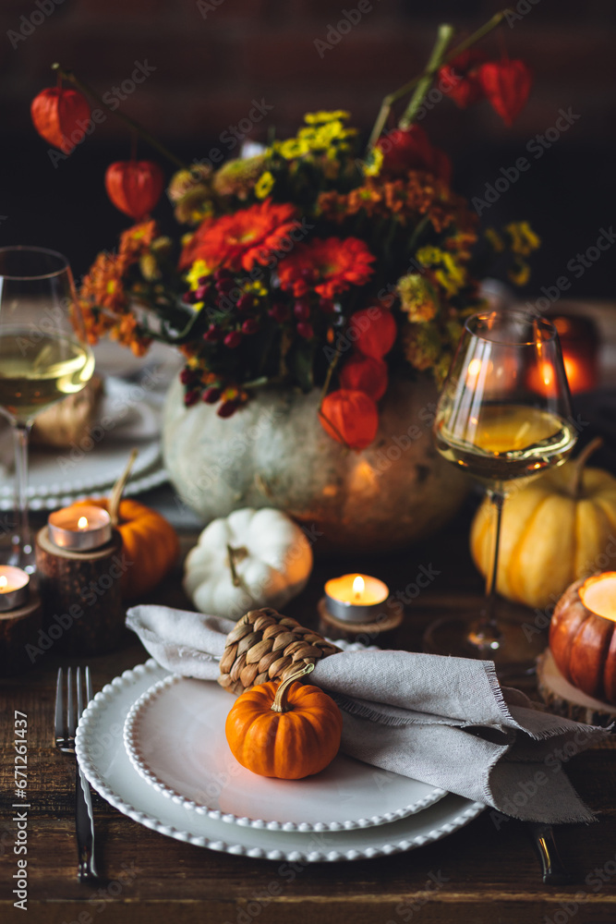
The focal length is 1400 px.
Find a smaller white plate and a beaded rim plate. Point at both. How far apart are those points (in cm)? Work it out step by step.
Smaller white plate: pixel (240, 794), depth ≈ 87.7 cm
Beaded rim plate: pixel (218, 833), depth ≈ 84.7 cm
Offset in the image plane ≈ 2.1 cm
Depth offset = 87.7 - 84.7 = 3.0 cm
Total distance = √(offset in the image plane² + depth offset²) = √(2.1² + 3.0²) = 3.7 cm
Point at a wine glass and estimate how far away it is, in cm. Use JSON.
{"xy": [501, 453], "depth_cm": 101.6}
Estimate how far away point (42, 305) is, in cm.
106.2
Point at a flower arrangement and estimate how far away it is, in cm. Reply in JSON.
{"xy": [306, 250], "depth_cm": 108.0}
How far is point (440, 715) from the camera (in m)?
0.92
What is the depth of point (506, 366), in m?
1.00
